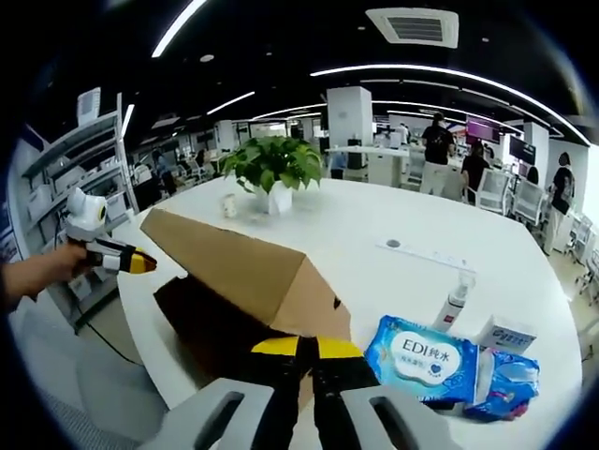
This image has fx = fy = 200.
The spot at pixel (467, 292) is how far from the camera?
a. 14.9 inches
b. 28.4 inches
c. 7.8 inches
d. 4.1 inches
c. 7.8 inches
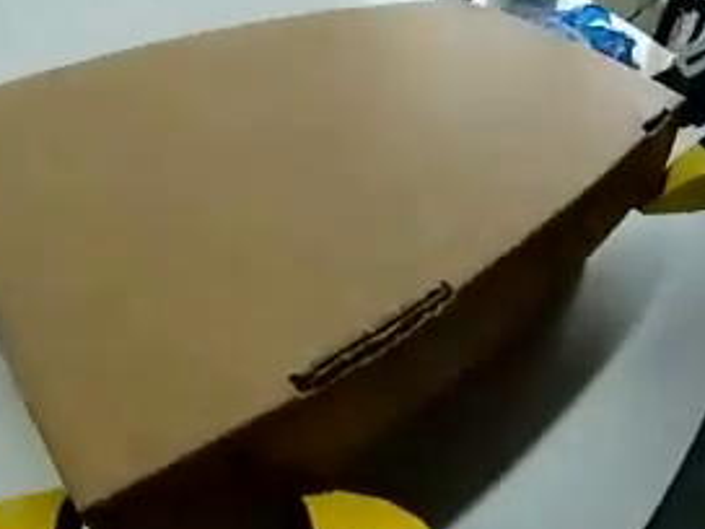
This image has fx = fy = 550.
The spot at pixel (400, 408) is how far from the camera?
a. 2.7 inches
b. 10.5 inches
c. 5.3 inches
c. 5.3 inches
